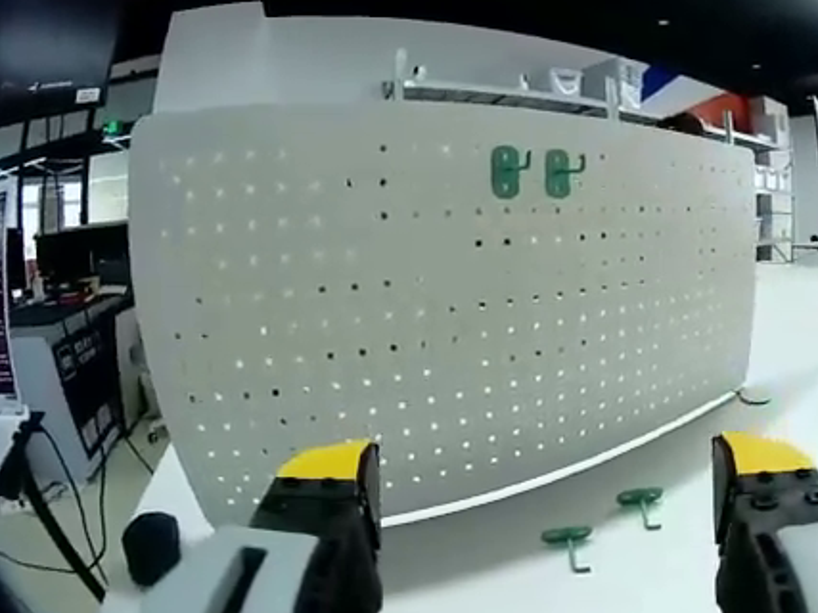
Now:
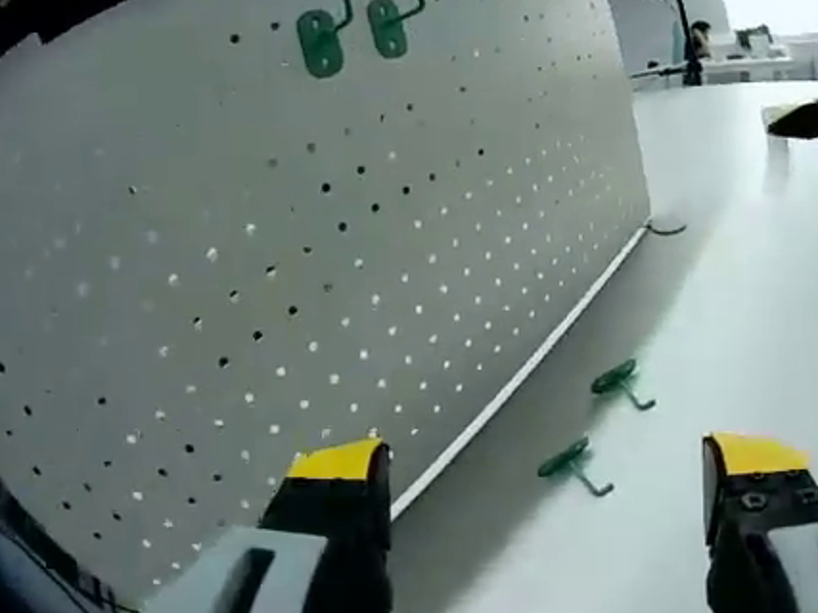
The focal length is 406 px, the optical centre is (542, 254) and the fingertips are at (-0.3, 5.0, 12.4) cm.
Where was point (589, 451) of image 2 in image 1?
[589, 539]
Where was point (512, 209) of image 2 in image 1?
[614, 339]
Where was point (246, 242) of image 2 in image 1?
[412, 286]
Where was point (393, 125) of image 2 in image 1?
[543, 247]
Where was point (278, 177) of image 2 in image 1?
[448, 254]
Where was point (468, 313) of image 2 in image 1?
[549, 403]
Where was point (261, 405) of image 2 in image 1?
[373, 392]
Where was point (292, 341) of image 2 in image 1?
[414, 363]
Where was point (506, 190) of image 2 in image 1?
[614, 323]
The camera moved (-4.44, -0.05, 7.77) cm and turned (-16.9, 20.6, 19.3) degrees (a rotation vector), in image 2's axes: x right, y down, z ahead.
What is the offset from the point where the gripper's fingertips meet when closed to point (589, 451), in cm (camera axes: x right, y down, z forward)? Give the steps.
Match in image 1: (589, 539)
Lens distortion: too large to triangulate
Depth by eye ≈ 27.6 cm
Right of the camera ≈ 3.5 cm
Down from the camera ≈ 14.6 cm
Offset = (right, down, depth) - fingertips = (3.5, 14.6, 27.6) - (-0.3, 5.0, 12.4) = (3.8, 9.6, 15.2) cm
Between the fingers? no
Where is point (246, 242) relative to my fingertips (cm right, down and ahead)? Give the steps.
Match in image 1: (412, 286)
Lens distortion: too large to triangulate
Depth by eye ≈ 17.1 cm
Right of the camera ≈ -15.5 cm
Down from the camera ≈ -0.7 cm
Offset = (right, down, depth) - fingertips = (-15.5, -0.7, 17.1) - (-0.3, 5.0, 12.4) = (-15.2, -5.7, 4.7) cm
Between the fingers? no
